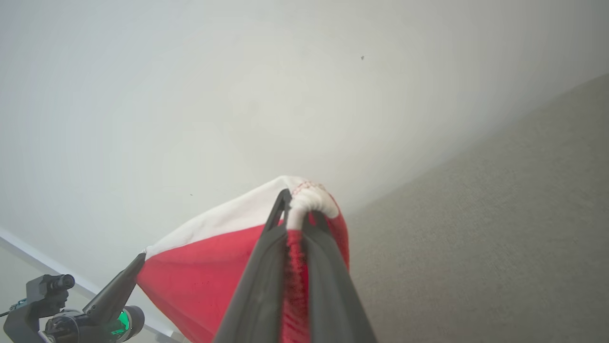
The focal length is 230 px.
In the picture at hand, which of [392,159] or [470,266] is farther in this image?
[392,159]

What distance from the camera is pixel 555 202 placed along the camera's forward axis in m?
0.21

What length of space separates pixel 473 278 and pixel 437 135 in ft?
0.94

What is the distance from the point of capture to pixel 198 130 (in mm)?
535

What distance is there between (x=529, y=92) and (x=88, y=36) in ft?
2.64

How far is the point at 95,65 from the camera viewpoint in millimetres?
479

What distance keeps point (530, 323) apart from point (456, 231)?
0.368 ft

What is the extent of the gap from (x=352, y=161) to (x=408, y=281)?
28.5 centimetres

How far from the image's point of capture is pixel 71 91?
1.700 ft

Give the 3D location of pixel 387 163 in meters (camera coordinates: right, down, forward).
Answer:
(0.171, -0.054, 0.481)

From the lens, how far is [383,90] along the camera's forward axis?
40.6cm

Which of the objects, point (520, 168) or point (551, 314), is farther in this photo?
point (520, 168)

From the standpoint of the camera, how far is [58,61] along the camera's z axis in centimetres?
48.0

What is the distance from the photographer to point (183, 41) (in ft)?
1.40

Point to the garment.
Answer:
[210,267]

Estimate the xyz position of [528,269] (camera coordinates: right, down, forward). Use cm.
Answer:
(19.4, 6.9, 19.3)

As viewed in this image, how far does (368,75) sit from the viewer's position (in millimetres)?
398

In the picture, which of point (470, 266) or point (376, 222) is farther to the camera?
point (376, 222)
